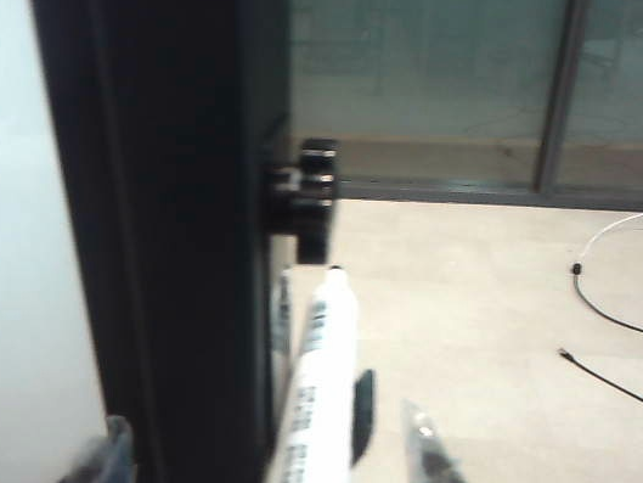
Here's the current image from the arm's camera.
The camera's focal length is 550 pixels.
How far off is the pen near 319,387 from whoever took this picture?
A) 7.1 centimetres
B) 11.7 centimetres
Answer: B
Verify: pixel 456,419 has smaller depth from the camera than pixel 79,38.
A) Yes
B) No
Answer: B
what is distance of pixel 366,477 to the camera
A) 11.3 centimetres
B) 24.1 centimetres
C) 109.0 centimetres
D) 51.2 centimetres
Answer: C
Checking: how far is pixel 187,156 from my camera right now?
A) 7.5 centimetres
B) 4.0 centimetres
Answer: A
